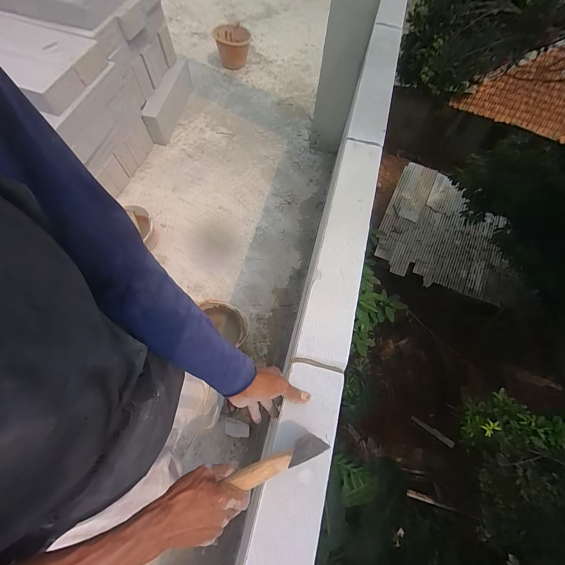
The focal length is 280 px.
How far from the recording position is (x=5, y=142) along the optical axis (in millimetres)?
166

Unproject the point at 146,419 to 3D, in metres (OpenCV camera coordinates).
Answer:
(-0.185, 0.188, 0.388)

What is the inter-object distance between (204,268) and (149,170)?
0.868 metres

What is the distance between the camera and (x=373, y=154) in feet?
2.519

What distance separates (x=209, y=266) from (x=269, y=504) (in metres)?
1.292

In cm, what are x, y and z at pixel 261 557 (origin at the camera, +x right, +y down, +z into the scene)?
(-3.1, 40.9, 42.3)

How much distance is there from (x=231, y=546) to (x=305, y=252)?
133.8cm

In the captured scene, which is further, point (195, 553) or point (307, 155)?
point (307, 155)

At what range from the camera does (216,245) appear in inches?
65.14

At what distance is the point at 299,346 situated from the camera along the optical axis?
55.4cm

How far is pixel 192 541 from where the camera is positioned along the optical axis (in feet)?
1.189

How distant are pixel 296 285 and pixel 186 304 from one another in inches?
46.11

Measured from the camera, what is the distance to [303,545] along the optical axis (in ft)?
1.392

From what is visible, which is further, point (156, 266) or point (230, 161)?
point (230, 161)

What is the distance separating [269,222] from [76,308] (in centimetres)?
154.7

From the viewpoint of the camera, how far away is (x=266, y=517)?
1.445ft

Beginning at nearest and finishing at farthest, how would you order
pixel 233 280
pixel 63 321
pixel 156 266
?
pixel 63 321 < pixel 156 266 < pixel 233 280

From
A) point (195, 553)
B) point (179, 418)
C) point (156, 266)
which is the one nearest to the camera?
point (156, 266)

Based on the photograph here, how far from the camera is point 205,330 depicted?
1.349 feet

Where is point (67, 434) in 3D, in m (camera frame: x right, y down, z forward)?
(-0.212, 0.150, 0.280)

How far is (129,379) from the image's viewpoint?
1.182ft

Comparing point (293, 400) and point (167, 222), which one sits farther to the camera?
point (167, 222)

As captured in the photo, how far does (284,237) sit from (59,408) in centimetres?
149.6
